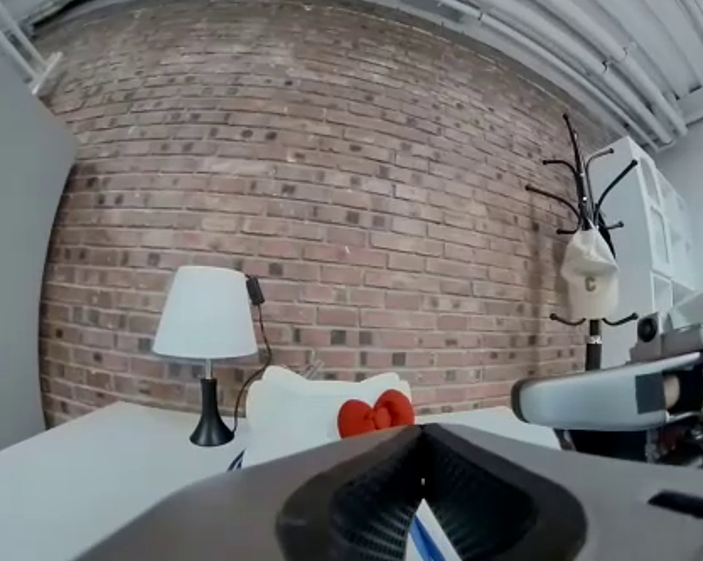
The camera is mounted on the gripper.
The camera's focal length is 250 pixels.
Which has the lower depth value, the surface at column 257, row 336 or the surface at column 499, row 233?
It's the surface at column 257, row 336.
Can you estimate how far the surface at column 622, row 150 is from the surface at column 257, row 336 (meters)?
Looks like 1.631m.
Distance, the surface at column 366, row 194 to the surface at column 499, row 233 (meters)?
About 0.507m.
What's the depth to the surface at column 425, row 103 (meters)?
That's 0.874m.
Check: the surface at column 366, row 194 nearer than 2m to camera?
Yes
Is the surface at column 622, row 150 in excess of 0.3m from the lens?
Yes
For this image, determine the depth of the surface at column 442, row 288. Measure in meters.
That's 0.771m.
